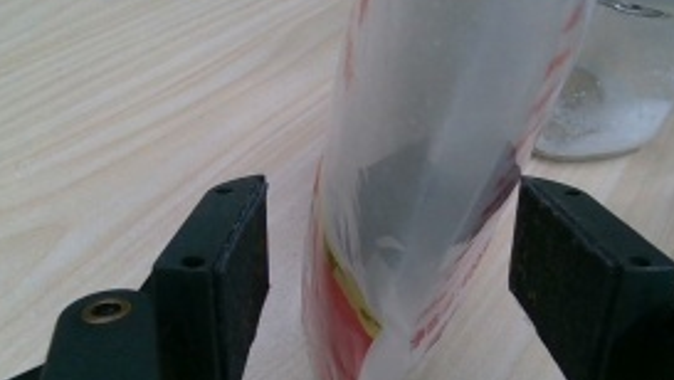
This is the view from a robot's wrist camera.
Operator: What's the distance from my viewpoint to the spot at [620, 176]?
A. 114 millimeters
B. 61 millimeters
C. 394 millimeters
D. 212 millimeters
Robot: D. 212 millimeters
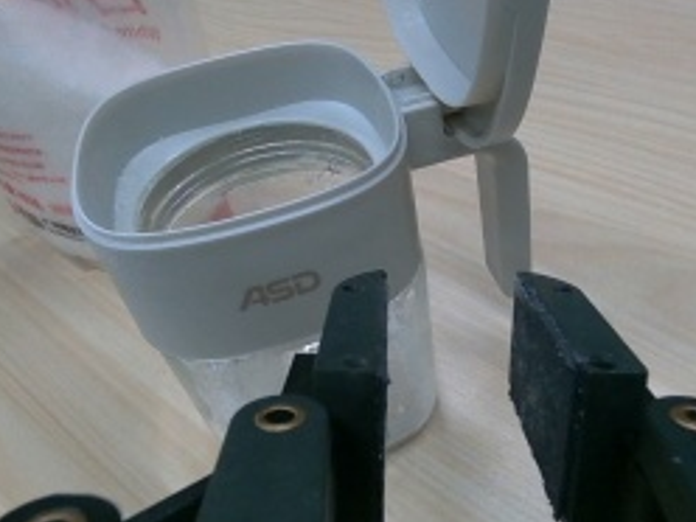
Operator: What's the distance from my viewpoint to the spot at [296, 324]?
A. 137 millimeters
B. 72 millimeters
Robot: A. 137 millimeters
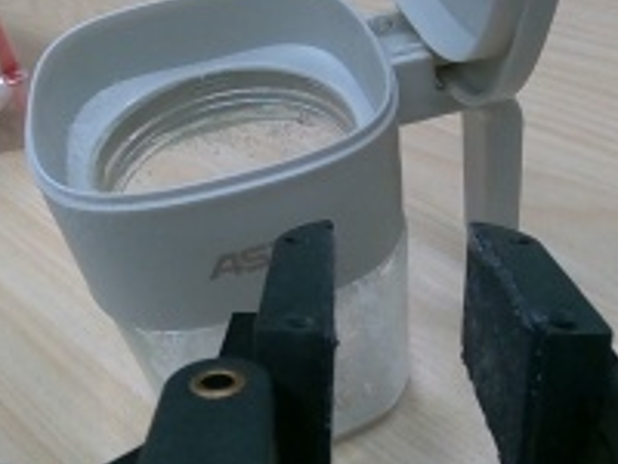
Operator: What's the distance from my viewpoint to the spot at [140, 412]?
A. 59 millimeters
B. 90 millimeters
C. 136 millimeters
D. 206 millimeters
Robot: D. 206 millimeters
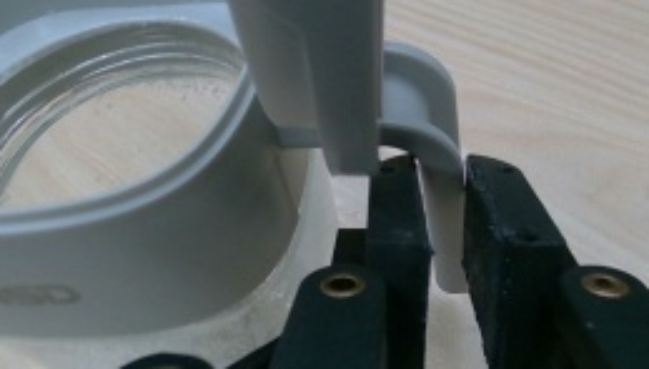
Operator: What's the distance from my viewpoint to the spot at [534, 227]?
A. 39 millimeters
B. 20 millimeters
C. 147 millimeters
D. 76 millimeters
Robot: D. 76 millimeters
